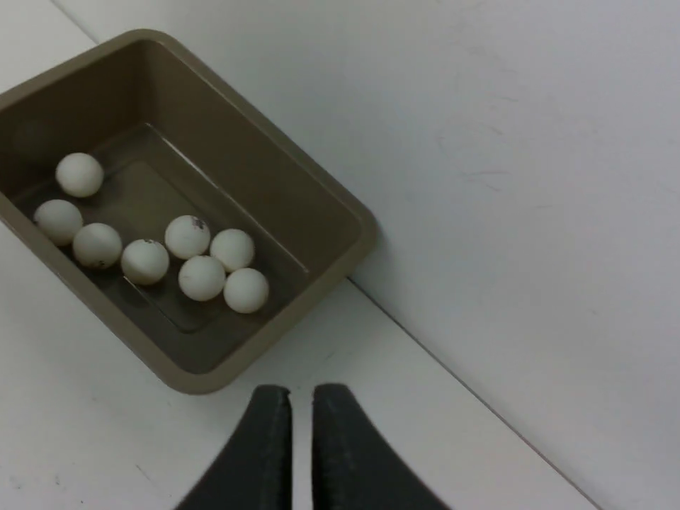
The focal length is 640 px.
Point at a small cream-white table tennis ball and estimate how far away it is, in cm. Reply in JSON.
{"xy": [78, 172], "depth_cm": 57.9}
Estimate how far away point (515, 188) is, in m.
0.438
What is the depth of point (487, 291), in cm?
51.4
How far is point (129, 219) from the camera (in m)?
0.596
